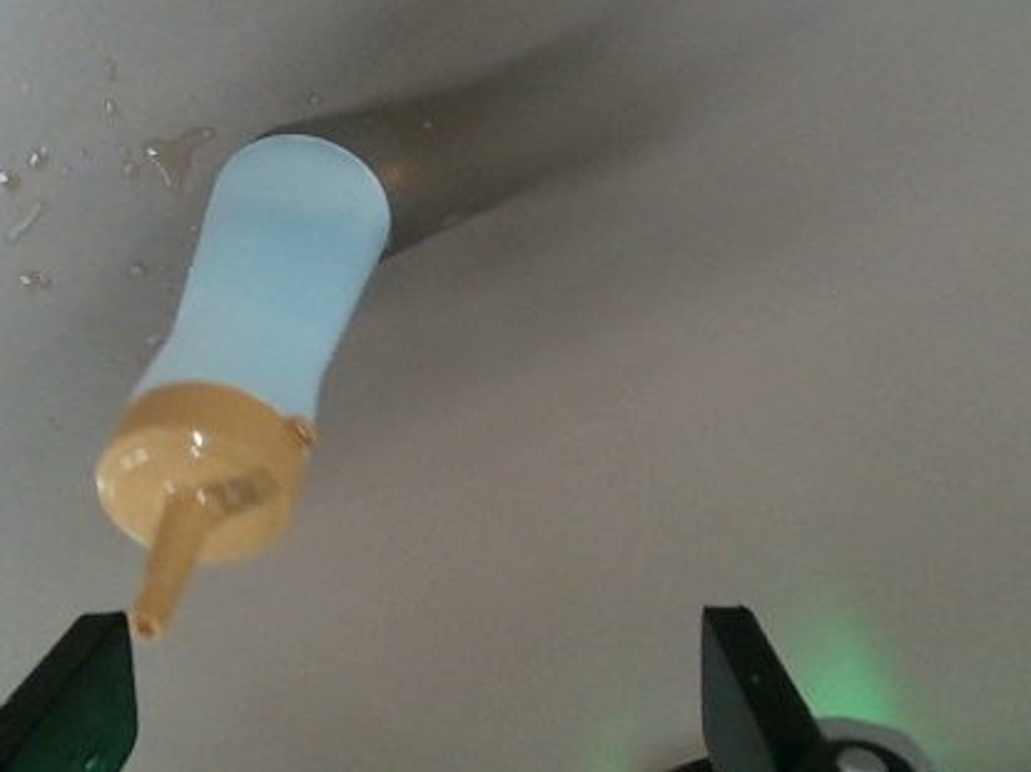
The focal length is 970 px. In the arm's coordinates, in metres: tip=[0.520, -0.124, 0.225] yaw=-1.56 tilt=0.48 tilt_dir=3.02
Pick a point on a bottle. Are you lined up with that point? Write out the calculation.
Bottle: at (247, 342)
Spot straight below the gripper: (490, 81)
Gap right in the image ≈ -0.064 m
Gap up in the image ≈ -0.032 m
Image right, in the arm's axes = (cos(yaw), sin(yaw)) = (cos(-1.56), sin(-1.56)) = (0.011, -1.000)
Image up, in the arm's axes = (-sin(yaw), cos(yaw)) = (1.000, 0.011)
Move = gap right * image right + gap up * image up = -0.064 * (0.011, -1.000) + (-0.032) * (1.000, 0.011) = (-0.033, 0.064) m
Goal = tip + move = (0.520, -0.124) + (-0.033, 0.064) = (0.487, -0.060) m
Distance to move = sqrt((-0.033)^2 + 0.064^2) = 0.072 m
Lined up (within 0.02 m)? 0.072 >= 0.02, so no
